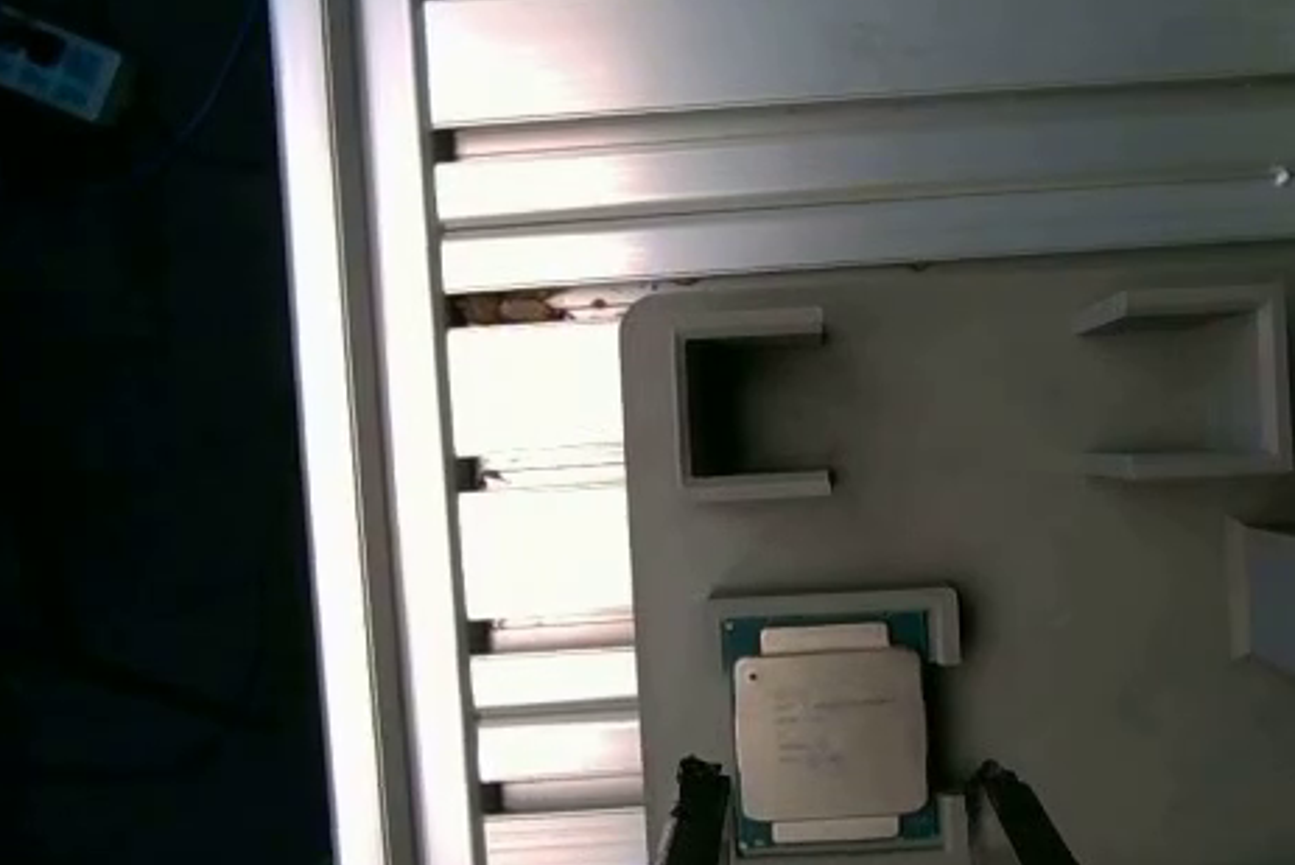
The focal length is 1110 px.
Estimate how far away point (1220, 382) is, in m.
0.248
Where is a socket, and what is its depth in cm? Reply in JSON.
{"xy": [48, 62], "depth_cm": 109.8}
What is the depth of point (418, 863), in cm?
27.3
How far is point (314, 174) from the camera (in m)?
0.268
